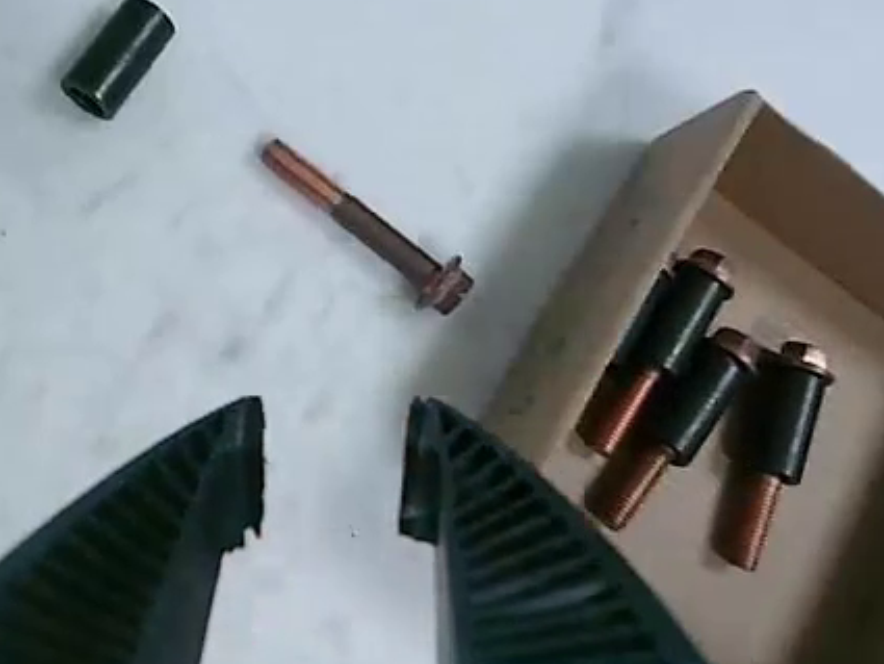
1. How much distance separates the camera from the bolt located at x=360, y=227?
0.284m
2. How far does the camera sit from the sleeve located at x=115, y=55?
0.269m
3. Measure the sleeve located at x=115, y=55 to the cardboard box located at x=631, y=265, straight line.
0.158m
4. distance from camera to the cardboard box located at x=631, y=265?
0.265m
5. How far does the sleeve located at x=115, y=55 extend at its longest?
0.037m
